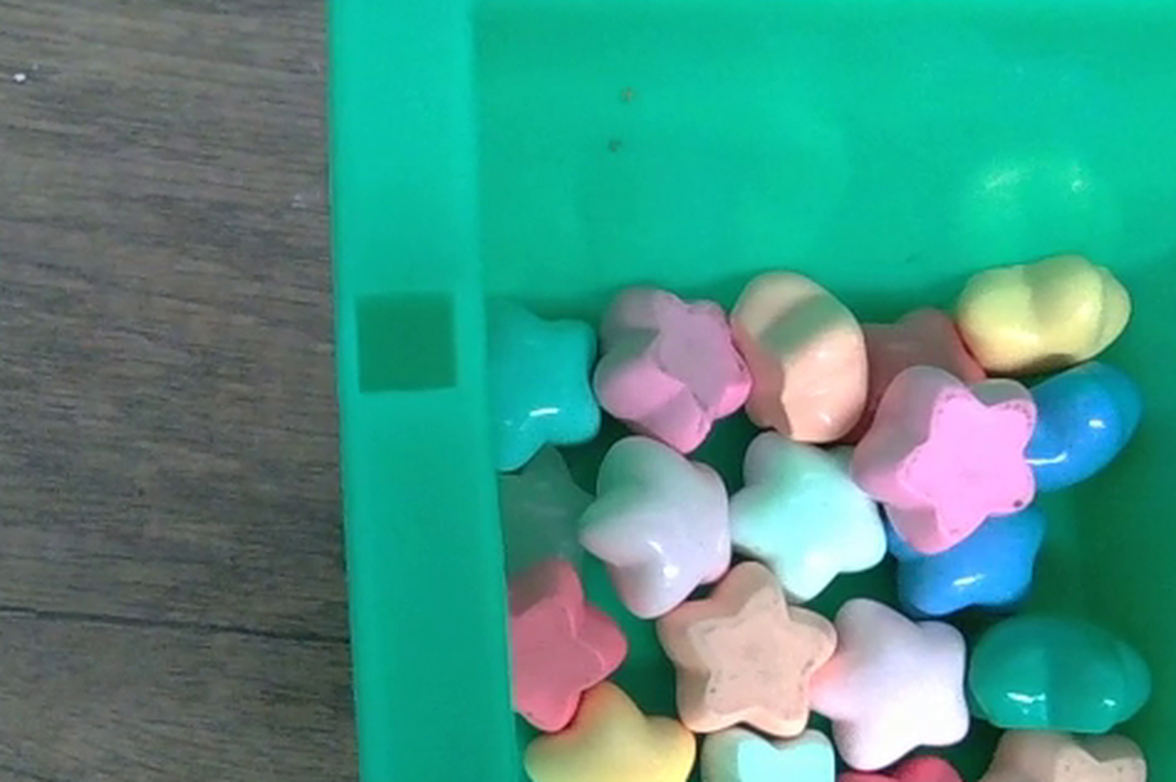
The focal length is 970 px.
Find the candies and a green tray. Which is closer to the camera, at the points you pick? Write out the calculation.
Candies: pixel (810, 671), depth ≈ 12.9 cm
Green tray: pixel (414, 226), depth ≈ 6.9 cm
Compare the depths: 6.9 < 12.9
Answer: green tray
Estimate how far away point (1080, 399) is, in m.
0.130
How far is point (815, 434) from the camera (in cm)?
13.0
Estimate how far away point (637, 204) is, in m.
0.111
